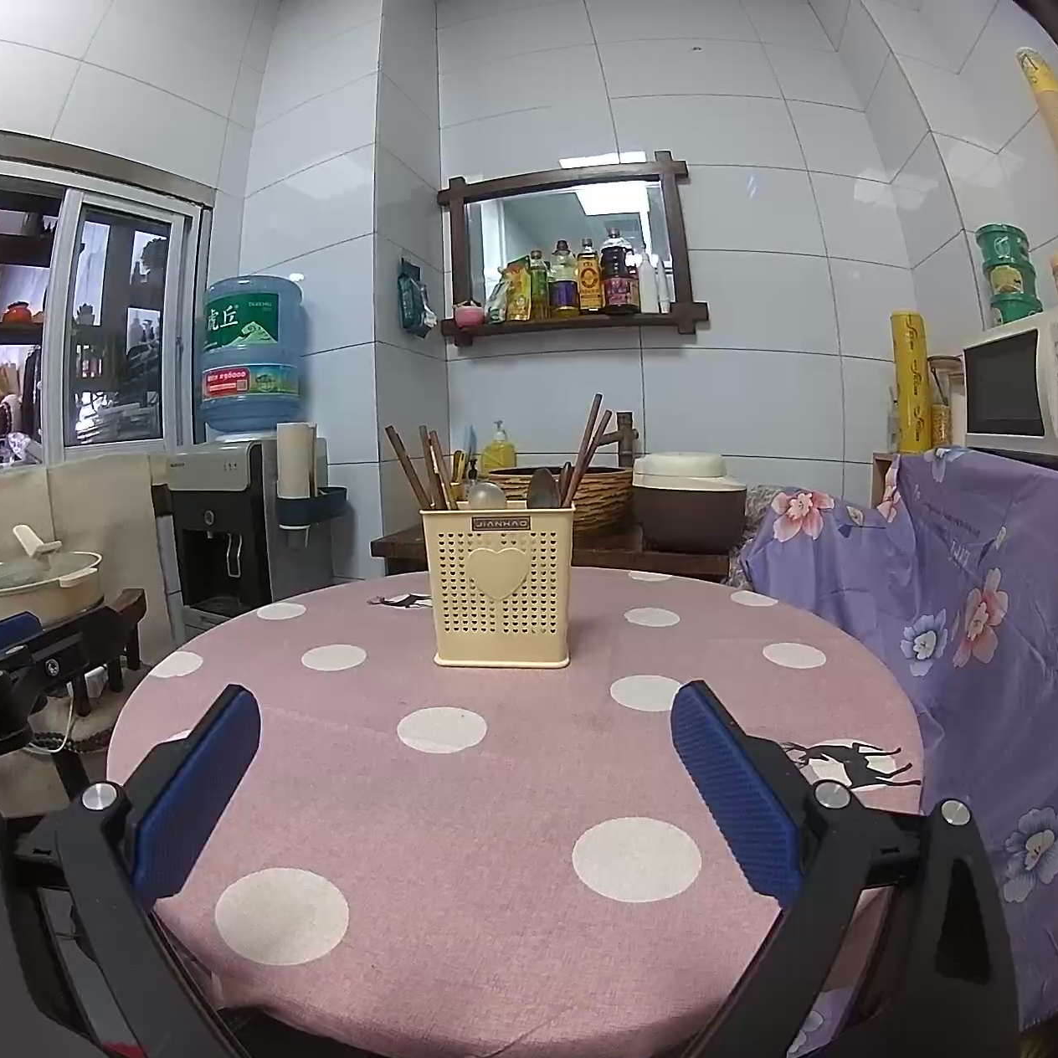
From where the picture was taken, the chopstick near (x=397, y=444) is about 18.4 inches away.
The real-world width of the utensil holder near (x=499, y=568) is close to 5.1 inches.
